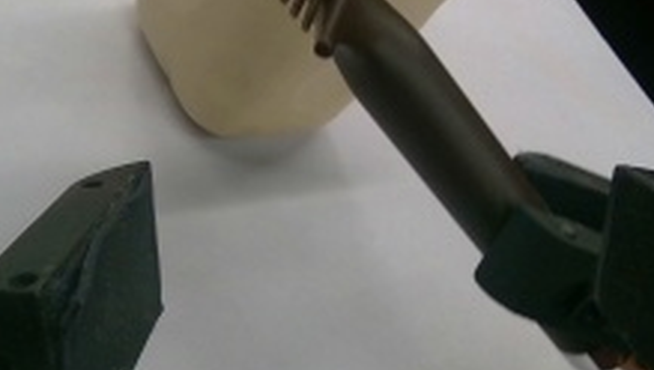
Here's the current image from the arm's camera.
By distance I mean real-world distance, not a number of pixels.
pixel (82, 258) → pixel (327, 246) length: 199 mm
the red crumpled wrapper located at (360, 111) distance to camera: No red crumpled wrapper in this image
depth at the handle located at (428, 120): 133 mm
